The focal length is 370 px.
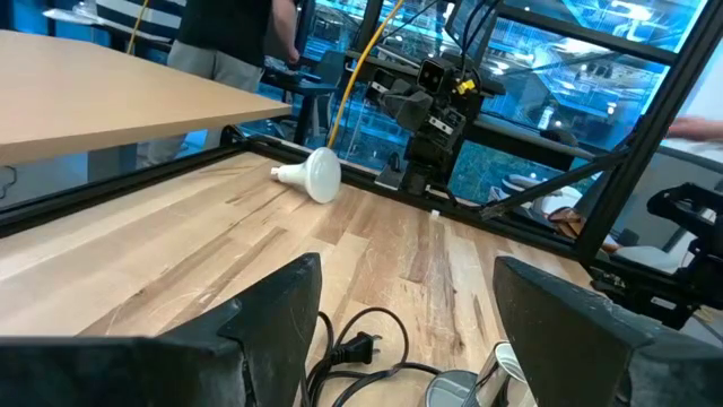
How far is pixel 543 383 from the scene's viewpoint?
7.9 centimetres

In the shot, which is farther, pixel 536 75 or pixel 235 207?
pixel 536 75

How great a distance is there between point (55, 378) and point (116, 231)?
429mm

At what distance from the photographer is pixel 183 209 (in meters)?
0.476

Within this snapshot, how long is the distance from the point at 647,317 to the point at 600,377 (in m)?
0.856

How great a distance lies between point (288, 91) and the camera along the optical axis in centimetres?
220.2

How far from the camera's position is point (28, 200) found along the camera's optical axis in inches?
14.60

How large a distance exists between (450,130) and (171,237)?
0.406 metres

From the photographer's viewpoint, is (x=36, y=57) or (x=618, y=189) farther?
(x=36, y=57)

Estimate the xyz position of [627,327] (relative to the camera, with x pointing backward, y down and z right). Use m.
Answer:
(-0.062, 0.021, 0.045)

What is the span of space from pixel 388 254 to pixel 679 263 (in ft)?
2.531

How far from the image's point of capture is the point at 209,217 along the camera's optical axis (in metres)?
0.477

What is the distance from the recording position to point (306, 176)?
59.1cm

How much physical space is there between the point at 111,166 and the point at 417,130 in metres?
0.467

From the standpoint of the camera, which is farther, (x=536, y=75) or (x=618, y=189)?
(x=536, y=75)

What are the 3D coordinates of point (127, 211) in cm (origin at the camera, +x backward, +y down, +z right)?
(-43.5, 0.6, -28.4)

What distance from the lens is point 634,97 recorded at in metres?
2.715

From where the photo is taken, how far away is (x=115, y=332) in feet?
0.912

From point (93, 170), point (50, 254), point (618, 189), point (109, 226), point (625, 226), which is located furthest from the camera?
point (625, 226)

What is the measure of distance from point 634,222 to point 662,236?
0.128m

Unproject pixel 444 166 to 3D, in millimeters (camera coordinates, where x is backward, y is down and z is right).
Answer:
(-743, -81, 162)

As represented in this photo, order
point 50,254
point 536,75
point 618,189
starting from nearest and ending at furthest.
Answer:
1. point 50,254
2. point 618,189
3. point 536,75

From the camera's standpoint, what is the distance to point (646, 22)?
2647 millimetres
